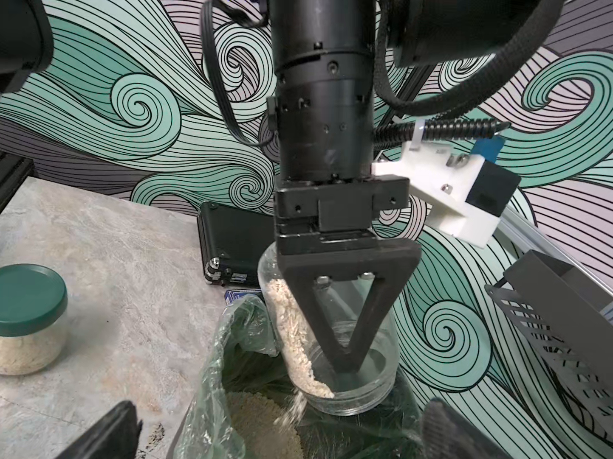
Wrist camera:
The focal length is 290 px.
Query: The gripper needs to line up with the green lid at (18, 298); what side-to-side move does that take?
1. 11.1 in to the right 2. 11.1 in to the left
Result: 2
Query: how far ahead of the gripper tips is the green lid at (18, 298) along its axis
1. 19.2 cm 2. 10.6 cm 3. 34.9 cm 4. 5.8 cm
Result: 1
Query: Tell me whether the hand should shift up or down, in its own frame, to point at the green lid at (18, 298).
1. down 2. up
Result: 1
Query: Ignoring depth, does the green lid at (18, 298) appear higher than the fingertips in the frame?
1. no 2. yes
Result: 2
